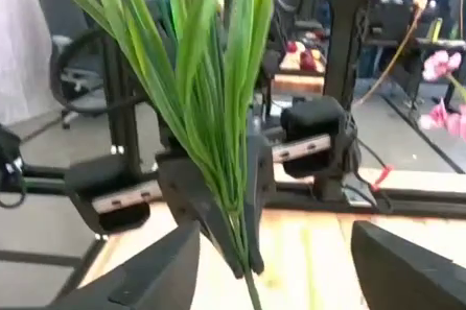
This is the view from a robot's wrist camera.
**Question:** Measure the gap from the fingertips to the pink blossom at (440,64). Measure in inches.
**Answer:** 12.7 in.

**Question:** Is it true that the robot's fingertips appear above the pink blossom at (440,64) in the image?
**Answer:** No.

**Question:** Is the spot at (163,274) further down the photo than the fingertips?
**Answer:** Yes.

